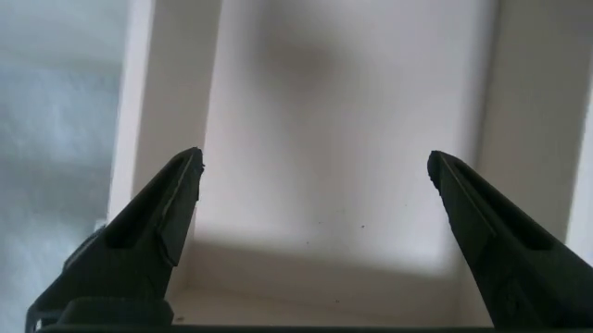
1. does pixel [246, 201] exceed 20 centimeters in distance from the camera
yep
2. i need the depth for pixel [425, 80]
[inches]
13.9 inches
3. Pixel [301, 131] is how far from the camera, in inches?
14.4 inches
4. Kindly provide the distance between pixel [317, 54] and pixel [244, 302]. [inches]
12.3 inches
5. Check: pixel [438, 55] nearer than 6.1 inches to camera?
nope
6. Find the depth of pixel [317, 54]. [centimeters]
36.2 centimeters
